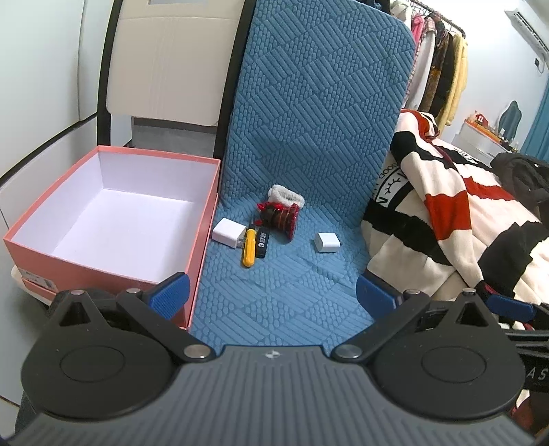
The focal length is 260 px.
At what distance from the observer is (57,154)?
0.50 m

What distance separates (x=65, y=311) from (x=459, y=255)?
452 mm

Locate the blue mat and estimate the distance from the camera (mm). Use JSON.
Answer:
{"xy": [301, 137], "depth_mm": 523}

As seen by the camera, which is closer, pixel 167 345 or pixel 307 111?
pixel 167 345

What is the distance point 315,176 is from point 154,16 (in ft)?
1.71

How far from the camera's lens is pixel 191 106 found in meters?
0.49

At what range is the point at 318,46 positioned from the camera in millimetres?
424

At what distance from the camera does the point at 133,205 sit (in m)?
0.53

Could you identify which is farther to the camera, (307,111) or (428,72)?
(428,72)

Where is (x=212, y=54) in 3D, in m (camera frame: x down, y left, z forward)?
(-0.323, 0.123, 0.430)

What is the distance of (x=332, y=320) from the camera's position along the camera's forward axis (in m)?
0.40

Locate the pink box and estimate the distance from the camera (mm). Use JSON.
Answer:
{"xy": [103, 205], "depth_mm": 499}

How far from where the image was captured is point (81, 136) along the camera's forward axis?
0.59m

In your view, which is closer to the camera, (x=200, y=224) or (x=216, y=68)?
(x=200, y=224)

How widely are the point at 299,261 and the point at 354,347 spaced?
0.45m

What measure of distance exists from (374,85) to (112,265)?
624 mm

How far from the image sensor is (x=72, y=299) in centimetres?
7.1

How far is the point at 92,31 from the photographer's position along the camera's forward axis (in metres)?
0.43

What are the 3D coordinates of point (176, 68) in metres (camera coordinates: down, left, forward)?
(-0.307, 0.203, 0.446)
